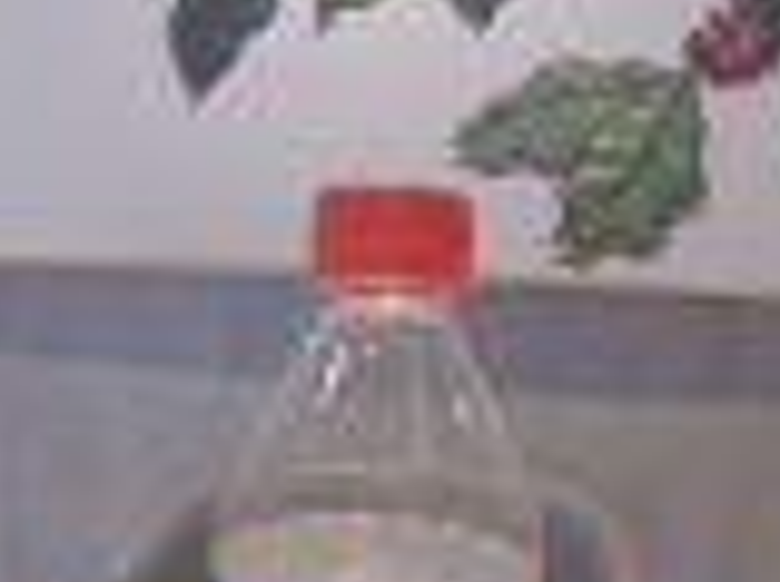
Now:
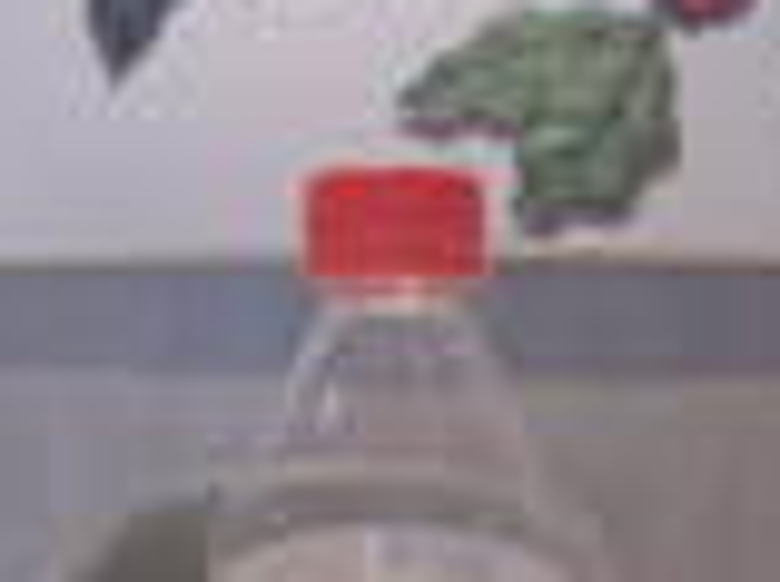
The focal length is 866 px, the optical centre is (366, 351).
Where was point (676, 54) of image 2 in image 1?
[707, 106]
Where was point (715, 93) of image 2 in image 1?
[741, 144]
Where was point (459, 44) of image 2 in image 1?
[512, 87]
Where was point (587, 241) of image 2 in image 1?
[619, 272]
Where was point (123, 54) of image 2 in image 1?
[202, 76]
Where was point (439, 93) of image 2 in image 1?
[493, 132]
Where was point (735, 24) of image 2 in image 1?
[762, 82]
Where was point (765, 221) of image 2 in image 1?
[779, 262]
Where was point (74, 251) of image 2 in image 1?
[146, 256]
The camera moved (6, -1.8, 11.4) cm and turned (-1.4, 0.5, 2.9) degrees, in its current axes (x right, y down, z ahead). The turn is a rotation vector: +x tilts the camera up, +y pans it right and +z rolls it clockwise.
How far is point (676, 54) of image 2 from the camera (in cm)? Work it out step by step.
Match in image 1: (707, 106)
Lens distortion: too large to triangulate
Depth ≈ 108.2 cm
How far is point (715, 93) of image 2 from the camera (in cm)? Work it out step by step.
Match in image 1: (741, 144)
Lens distortion: too large to triangulate
Depth ≈ 108.3 cm
